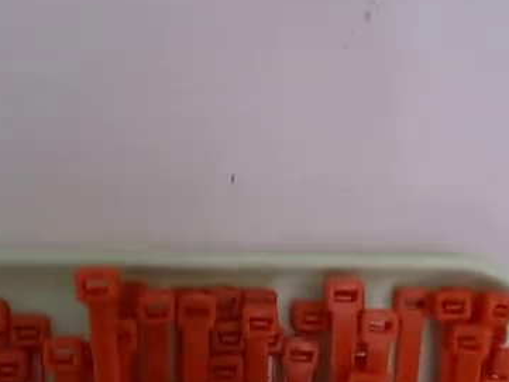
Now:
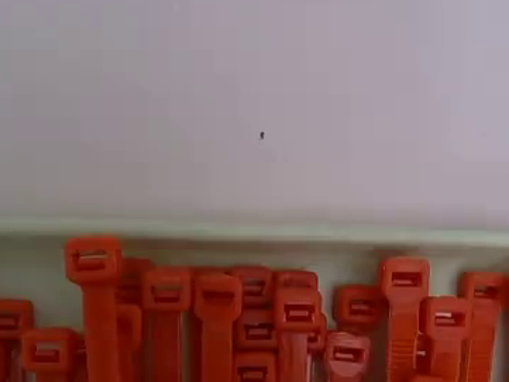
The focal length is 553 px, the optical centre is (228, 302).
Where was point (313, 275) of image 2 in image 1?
[273, 293]
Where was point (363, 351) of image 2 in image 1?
[313, 353]
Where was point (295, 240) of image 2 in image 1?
[257, 265]
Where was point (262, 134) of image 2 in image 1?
[233, 177]
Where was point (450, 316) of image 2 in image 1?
[381, 324]
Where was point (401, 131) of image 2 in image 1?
[347, 173]
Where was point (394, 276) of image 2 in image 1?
[335, 294]
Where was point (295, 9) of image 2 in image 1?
[259, 74]
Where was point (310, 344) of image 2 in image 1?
[270, 348]
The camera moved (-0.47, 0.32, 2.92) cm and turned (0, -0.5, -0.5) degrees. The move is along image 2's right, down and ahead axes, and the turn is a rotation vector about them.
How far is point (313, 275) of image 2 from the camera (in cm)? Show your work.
In image 1: (273, 293)
Lens distortion: small
Without the rotation = (273, 293) rotated by (0, 0.5, 0.5) degrees = (278, 293)
Disparity in x = 278 - 313 = -35 px
Pixels from centre = 278 - 228 = 50 px
Depth = (focal length * move right - pixels from centre * move ahead) / disparity = (553 * (-0.47) - 50 * 2.92) / (-35) = (-259.91 - 146) / (-35) = -405.91 / (-35) = 11.6 cm
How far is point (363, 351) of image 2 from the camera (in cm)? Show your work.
In image 1: (313, 353)
Lens distortion: small
Without the rotation = (313, 353) rotated by (0, 0.5, 0.5) degrees = (317, 354)
Disparity in x = 317 - 363 = -46 px
Pixels from centre = 317 - 228 = 89 px
Depth = (focal length * move right - pixels from centre * move ahead) / disparity = (553 * (-0.47) - 89 * 2.92) / (-46) = (-259.91 - 259.88) / (-46) = -519.79 / (-46) = 11.3 cm
